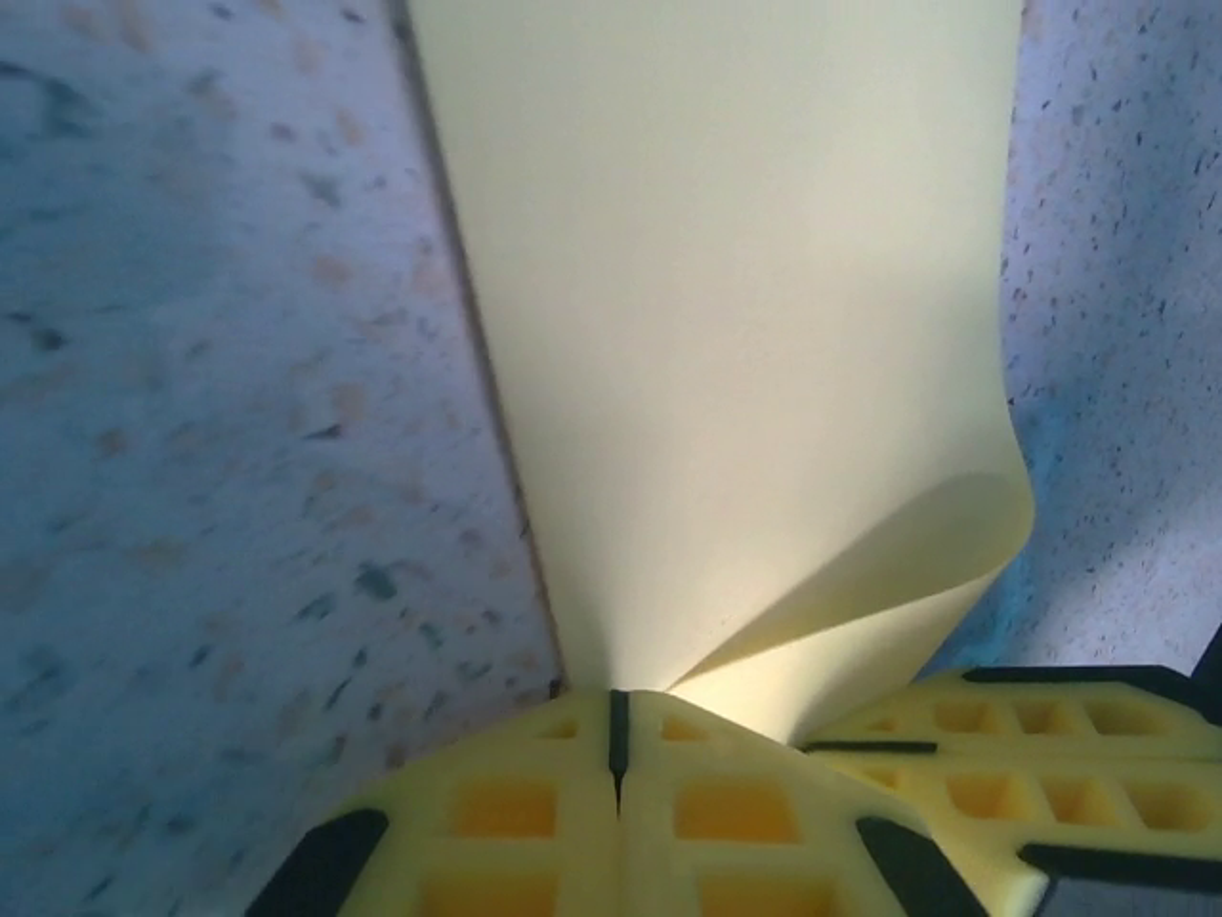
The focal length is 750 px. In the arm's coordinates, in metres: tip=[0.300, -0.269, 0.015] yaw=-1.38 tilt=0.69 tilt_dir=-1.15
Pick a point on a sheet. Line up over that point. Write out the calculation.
Sheet: at (726, 344)
Spot straight below the gripper: (597, 711)
Gap right in the image ≈ 0.019 m
Gap up in the image ≈ 0.045 m
Image right, in the arm's axes = (cos(yaw), sin(yaw)) = (cos(-1.38), sin(-1.38)) = (0.190, -0.982)
Image up, in the arm's axes = (-sin(yaw), cos(yaw)) = (0.982, 0.190)
Move = gap right × image right + gap up × image up = 0.019 × (0.190, -0.982) + 0.045 × (0.982, 0.190) = (0.048, -0.010) m
Target = tip + move = (0.300, -0.269) + (0.048, -0.010) = (0.348, -0.279) m
Length of the move = √(0.048² + (-0.010)²) = 0.049 m
Already lined up (within 0.02 m)? 0.049 ≥ 0.02, so no
